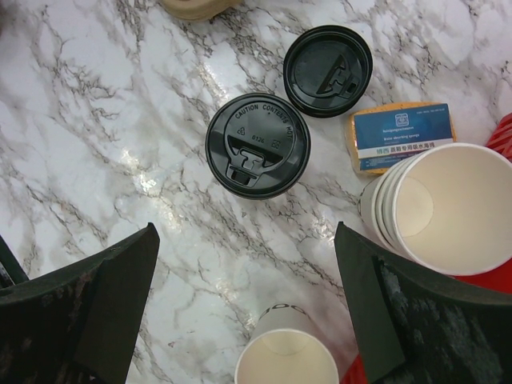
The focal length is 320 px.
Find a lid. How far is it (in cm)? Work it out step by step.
Location: (258, 142)
Edge pixels: (206, 146), (310, 146)
Size in pixels = 310 - 206 = 104 px
True size ≈ 8.7 cm
Distance = focal length · true size / size in pixels = 320 · 8.7 / 104 = 26.8 cm
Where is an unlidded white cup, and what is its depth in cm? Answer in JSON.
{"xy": [283, 354], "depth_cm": 37.3}
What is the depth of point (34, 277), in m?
0.398
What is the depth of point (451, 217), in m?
0.278
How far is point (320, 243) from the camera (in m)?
0.371
